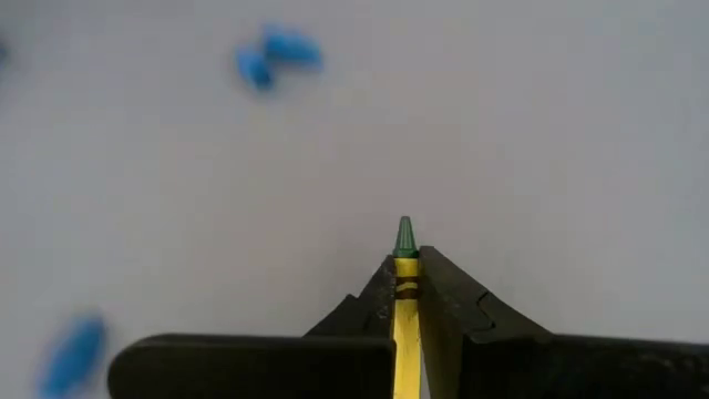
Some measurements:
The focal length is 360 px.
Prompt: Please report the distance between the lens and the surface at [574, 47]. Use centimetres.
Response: 15.2 cm.

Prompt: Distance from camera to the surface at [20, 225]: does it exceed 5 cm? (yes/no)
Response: Yes.

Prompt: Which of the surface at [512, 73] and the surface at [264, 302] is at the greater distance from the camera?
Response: The surface at [512, 73].

